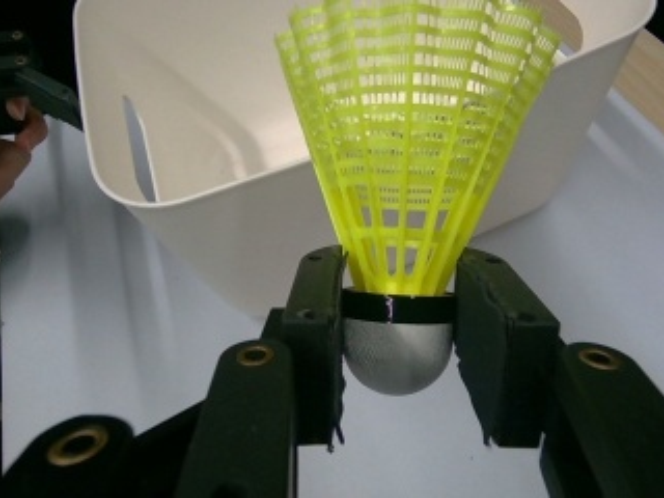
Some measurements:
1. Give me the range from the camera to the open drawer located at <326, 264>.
not visible
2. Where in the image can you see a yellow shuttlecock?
<416, 146>
